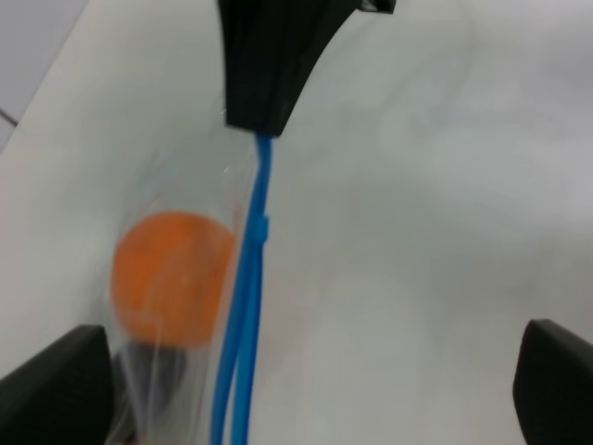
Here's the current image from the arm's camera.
How far is the zip strip at pixel <247, 307> displaced sideways from the gripper fingers, in mm? Use a full sentence.
Measured sideways from the fingers, the position of the zip strip at pixel <247, 307> is 39 mm left.
How far in front of the end effector tip, along its axis, is the zip strip at pixel <247, 307>, in mm? Use a full sentence.
Ignoring sideways offset, the zip strip at pixel <247, 307> is ahead of the fingertips along the tool axis by 229 mm.
